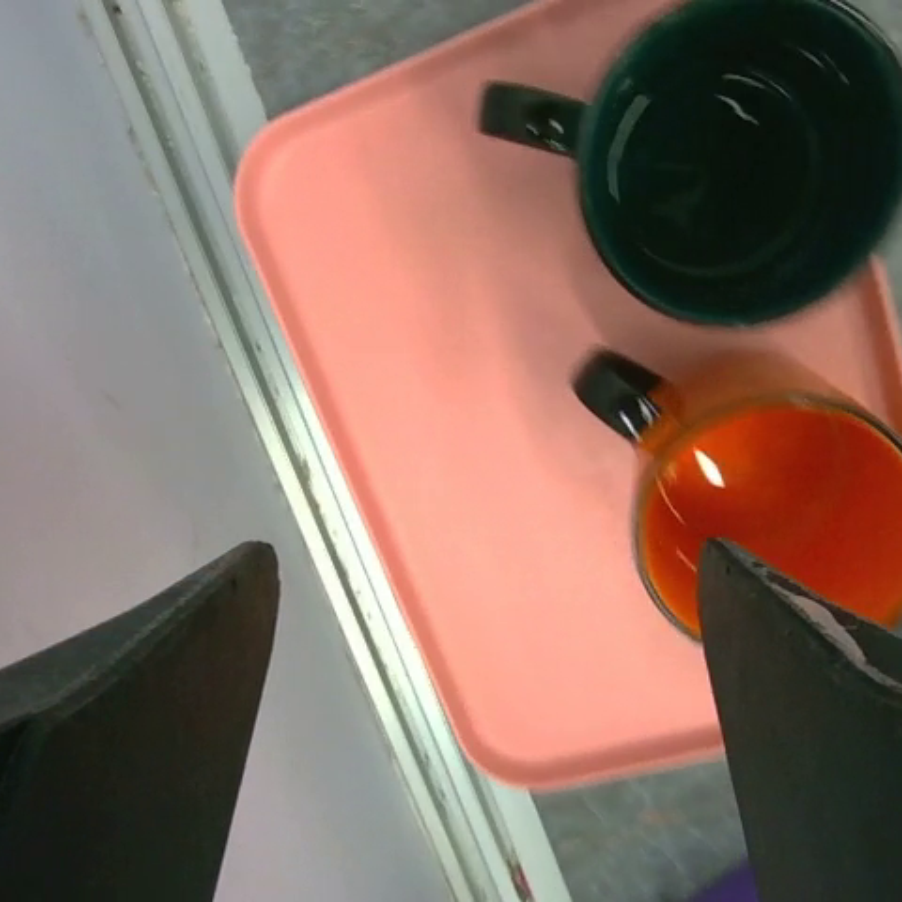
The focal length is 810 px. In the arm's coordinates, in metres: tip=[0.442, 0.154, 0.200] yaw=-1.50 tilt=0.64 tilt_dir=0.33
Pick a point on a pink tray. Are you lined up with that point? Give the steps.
Pink tray: at (438, 282)
Where the gripper would land if lowered vertically: (573, 381)
Offset right in the image ≈ -0.053 m
Offset up in the image ≈ 0.038 m
Image right, in the arm's axes = (cos(yaw), sin(yaw)) = (cos(-1.50), sin(-1.50)) = (0.071, -0.997)
Image up, in the arm's axes = (-sin(yaw), cos(yaw)) = (0.997, 0.071)
Move = offset right * image right + offset up * image up = -0.053 * (0.071, -0.997) + 0.038 * (0.997, 0.071) = (0.034, 0.056) m
Target = tip + move = (0.442, 0.154) + (0.034, 0.056) = (0.476, 0.210) m
Length of the move = sqrt(0.034^2 + 0.056^2) = 0.066 m
Lined up (within 0.02 m)? 0.066 >= 0.02, so no
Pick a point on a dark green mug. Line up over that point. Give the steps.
Dark green mug: at (737, 141)
Where the gripper would land if lowered vertically: (573, 381)
Offset right in the image ≈ 0.055 m
Offset up in the image ≈ 0.086 m
Image right, in the arm's axes = (cos(yaw), sin(yaw)) = (cos(-1.50), sin(-1.50)) = (0.071, -0.997)
Image up, in the arm's axes = (-sin(yaw), cos(yaw)) = (0.997, 0.071)
Move = offset right * image right + offset up * image up = 0.055 * (0.071, -0.997) + 0.086 * (0.997, 0.071) = (0.090, -0.049) m
Target = tip + move = (0.442, 0.154) + (0.090, -0.049) = (0.532, 0.105) m
Length of the move = sqrt(0.090^2 + (-0.049)^2) = 0.102 m
Lined up already (within 0.02 m)? 0.102 >= 0.02, so no
